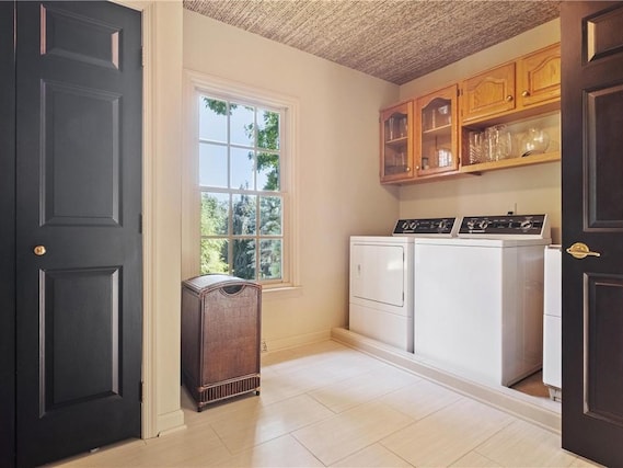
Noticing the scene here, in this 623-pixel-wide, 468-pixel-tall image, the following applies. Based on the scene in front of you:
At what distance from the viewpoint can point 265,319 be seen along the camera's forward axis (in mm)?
3042

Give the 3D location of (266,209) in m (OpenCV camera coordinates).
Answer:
(-0.39, -0.21, 3.12)

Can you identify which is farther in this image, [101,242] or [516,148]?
[516,148]

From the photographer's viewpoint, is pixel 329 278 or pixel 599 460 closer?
pixel 599 460

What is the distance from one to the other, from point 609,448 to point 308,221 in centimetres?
244

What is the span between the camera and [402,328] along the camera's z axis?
2896 mm

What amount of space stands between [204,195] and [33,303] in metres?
1.42

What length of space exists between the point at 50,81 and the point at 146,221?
2.39 ft

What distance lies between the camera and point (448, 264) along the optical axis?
259 cm

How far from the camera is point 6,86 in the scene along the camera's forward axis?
1.50 m

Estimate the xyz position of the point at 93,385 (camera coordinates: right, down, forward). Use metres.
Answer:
(-1.04, 0.72, 1.70)

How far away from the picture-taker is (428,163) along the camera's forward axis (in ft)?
10.9

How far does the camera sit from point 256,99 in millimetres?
2982

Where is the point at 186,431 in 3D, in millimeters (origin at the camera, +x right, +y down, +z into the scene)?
(-659, 1043, 1884)

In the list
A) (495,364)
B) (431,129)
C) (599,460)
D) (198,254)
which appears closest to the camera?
(599,460)

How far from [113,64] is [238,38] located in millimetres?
1430

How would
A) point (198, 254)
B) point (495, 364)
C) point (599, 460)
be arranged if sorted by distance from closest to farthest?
point (599, 460) < point (495, 364) < point (198, 254)

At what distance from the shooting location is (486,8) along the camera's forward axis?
8.34 feet

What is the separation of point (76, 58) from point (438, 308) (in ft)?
8.71

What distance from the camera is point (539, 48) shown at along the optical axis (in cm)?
273

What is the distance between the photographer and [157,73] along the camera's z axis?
6.01ft

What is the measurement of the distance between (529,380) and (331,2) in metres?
2.96
